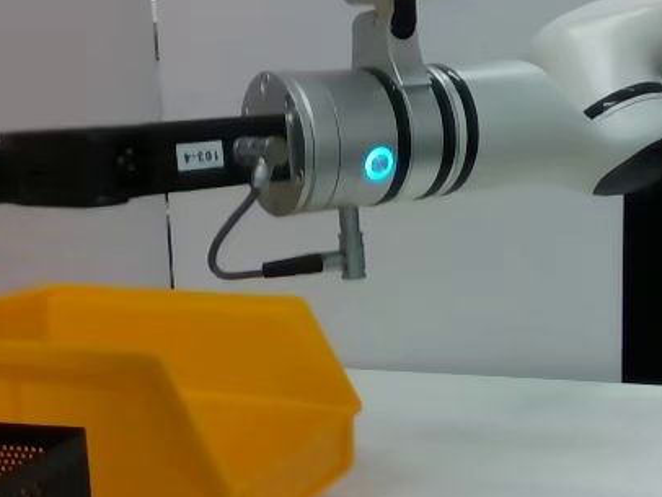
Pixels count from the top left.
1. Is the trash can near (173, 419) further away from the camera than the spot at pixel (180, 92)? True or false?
False
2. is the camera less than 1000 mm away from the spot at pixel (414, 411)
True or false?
True
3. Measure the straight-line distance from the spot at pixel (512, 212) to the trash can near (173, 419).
456 mm
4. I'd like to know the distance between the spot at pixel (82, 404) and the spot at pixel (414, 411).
334 mm
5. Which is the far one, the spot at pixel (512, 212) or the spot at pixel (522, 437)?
The spot at pixel (512, 212)
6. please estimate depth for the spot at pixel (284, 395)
572 mm
